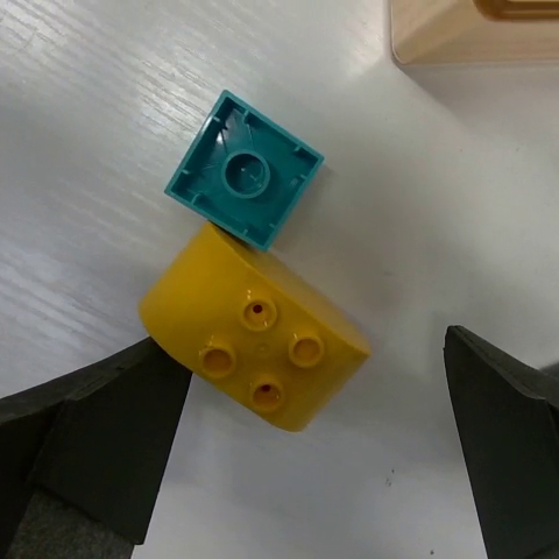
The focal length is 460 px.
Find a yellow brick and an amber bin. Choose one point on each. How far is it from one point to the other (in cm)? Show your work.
Yellow brick: at (227, 309), depth ≈ 11.5 cm
Amber bin: at (434, 32), depth ≈ 10.9 cm
Difference across the image ≈ 8.4 cm
Depth difference = 11.5 - 10.9 = 0.6 cm
Distance = √(difference across the image² + depth difference²) = √(8.4² + 0.6²) = 8.4 cm
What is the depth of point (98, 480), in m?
0.090
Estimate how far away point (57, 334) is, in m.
0.145
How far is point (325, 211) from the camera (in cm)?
15.1
